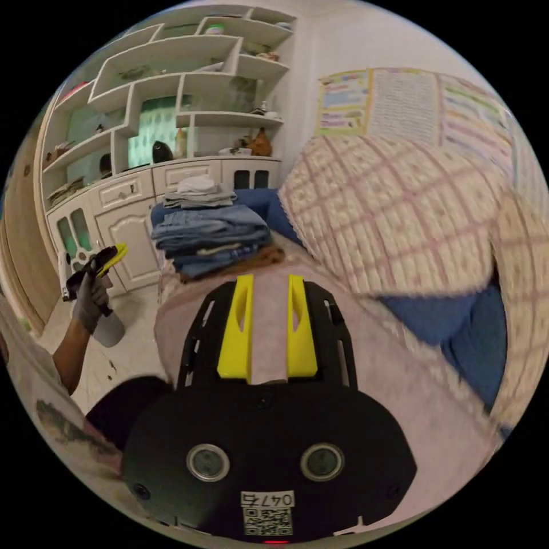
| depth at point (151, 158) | 42.3 in |
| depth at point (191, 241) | 28.3 in |
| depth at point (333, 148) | 31.3 in |
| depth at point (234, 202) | 46.0 in |
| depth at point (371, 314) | 25.0 in |
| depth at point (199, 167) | 50.1 in |
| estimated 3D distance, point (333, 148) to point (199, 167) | 48.7 in |
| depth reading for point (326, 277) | 32.8 in |
